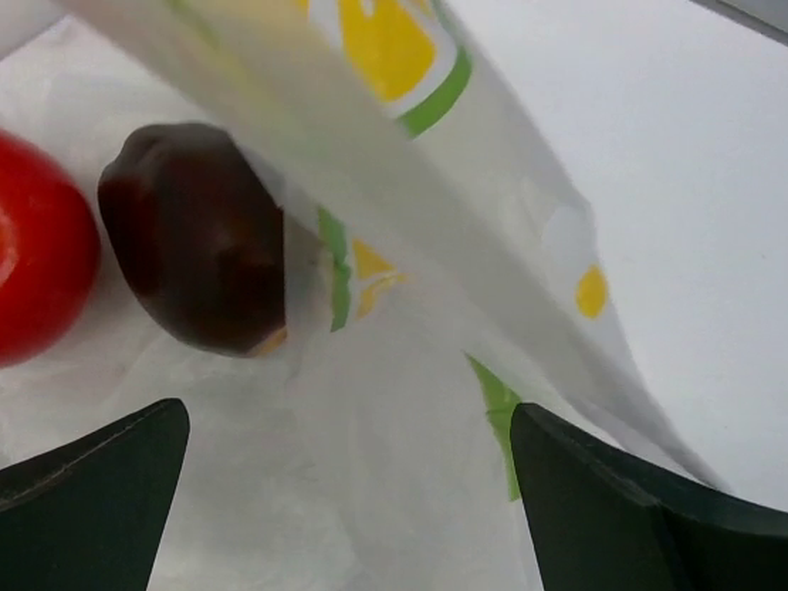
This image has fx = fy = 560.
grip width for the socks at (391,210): not in the image
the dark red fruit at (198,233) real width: 5.9 centimetres
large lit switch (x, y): can't see any large lit switch
